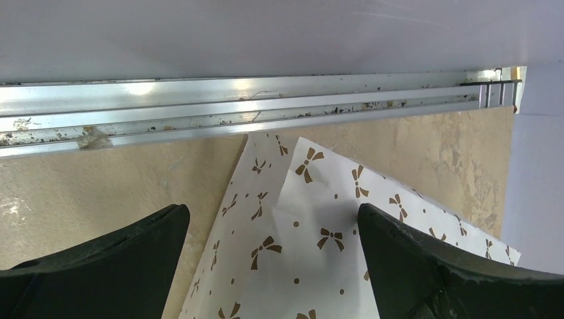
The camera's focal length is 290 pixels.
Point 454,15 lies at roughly 5.5 inches from the camera.
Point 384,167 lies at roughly 11.4 inches from the camera.
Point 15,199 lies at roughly 6.8 inches from the camera.
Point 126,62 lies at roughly 6.6 inches from the camera.
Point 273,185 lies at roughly 5.8 inches from the camera.
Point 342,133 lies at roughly 10.3 inches from the camera.
